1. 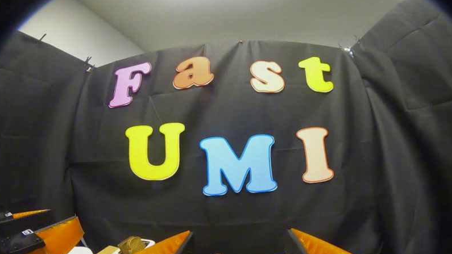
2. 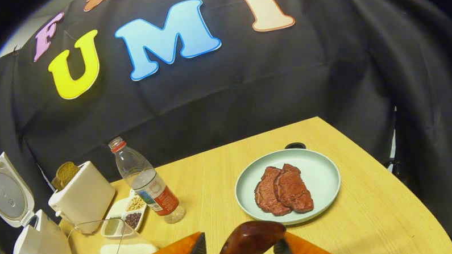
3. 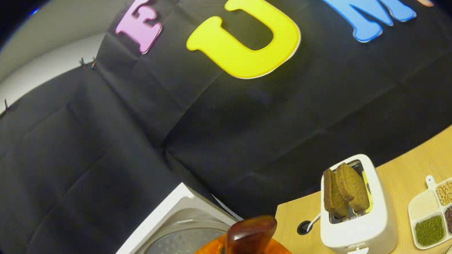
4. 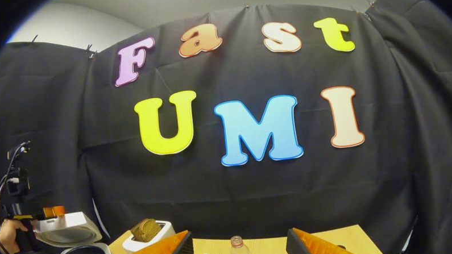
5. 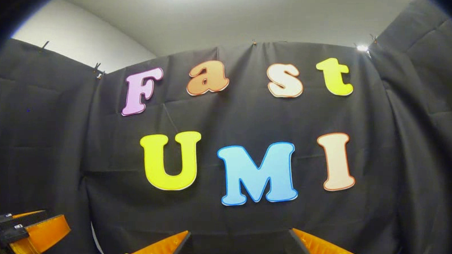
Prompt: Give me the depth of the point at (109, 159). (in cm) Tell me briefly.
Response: Around 84 cm.

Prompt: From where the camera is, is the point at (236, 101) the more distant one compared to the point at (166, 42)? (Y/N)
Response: N.

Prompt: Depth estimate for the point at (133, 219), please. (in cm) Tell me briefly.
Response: Roughly 77 cm from the viewpoint.

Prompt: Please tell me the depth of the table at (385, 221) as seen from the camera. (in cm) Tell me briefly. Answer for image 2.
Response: Maybe 16 cm.

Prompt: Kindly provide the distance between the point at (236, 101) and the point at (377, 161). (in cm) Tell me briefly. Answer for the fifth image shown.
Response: Around 80 cm, point to point.

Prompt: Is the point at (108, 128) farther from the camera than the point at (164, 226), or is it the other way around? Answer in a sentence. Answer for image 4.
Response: The point at (108, 128) is more distant.

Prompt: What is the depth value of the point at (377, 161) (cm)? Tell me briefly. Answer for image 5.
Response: Maybe 66 cm.

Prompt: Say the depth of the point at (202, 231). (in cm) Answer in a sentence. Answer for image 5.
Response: That's 72 cm.

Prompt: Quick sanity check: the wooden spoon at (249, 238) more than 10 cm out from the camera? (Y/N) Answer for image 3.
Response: N.

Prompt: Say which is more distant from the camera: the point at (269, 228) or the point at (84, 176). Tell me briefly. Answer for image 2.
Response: Looks like the point at (84, 176).

